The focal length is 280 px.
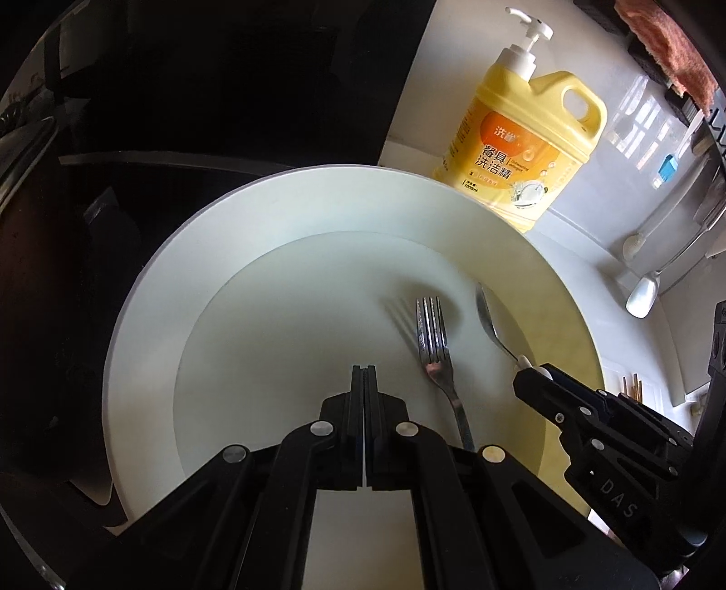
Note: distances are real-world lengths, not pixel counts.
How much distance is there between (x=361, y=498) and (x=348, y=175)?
19.6 cm

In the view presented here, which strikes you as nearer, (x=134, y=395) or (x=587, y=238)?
(x=134, y=395)

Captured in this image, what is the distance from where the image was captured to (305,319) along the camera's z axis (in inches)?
6.64

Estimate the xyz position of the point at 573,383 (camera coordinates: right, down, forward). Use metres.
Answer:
(0.121, 0.046, 0.122)

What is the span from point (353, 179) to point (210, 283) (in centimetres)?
11.4

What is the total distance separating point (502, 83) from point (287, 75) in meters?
0.185

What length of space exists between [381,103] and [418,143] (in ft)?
0.380

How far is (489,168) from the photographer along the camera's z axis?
22.3cm

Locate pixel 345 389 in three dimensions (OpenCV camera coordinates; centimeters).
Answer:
(-1.0, 4.9, 15.3)

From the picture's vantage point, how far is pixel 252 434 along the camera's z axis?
128 millimetres

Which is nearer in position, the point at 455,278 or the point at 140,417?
the point at 140,417

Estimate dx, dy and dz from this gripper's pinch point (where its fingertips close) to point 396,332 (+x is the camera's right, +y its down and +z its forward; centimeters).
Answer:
(2.2, -1.6, 4.9)

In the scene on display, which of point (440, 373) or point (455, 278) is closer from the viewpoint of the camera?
point (440, 373)

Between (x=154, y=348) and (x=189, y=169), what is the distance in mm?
246

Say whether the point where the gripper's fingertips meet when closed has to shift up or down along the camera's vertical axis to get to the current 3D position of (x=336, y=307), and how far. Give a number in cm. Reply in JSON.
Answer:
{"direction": "up", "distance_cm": 3.2}

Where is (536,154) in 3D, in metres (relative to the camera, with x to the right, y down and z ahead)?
(0.163, -0.140, 0.196)

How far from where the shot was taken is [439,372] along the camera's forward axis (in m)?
0.168

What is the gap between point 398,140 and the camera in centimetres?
29.8

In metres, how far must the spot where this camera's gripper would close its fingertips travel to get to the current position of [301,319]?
0.058

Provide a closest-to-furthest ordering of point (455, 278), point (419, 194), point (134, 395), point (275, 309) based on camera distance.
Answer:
point (134, 395) → point (275, 309) → point (419, 194) → point (455, 278)

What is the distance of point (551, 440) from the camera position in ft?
0.514

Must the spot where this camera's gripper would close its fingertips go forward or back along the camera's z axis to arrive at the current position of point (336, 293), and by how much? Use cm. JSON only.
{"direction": "forward", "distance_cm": 5.3}

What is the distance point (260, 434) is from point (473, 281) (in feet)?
0.639

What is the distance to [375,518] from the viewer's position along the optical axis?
4.68 inches

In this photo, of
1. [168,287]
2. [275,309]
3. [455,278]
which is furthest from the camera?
[455,278]

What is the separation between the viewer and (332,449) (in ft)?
0.233

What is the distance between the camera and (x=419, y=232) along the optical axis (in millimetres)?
216
